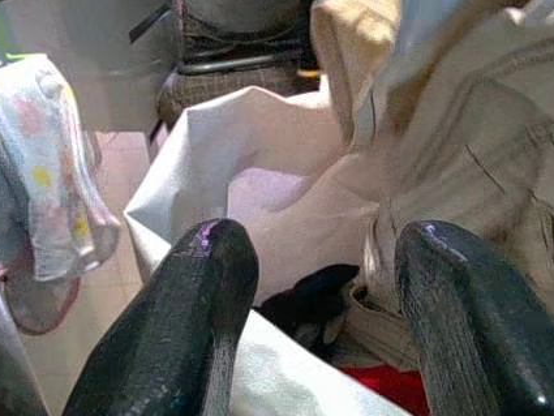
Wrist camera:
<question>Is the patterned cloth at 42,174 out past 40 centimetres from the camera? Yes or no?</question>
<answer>yes</answer>
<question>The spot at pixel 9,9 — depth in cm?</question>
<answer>61.0 centimetres</answer>
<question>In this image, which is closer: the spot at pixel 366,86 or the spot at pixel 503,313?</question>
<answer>the spot at pixel 503,313</answer>
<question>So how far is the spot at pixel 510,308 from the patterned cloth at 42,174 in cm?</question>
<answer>51.5 centimetres</answer>
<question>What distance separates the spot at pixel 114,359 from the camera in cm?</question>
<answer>6.4 centimetres</answer>
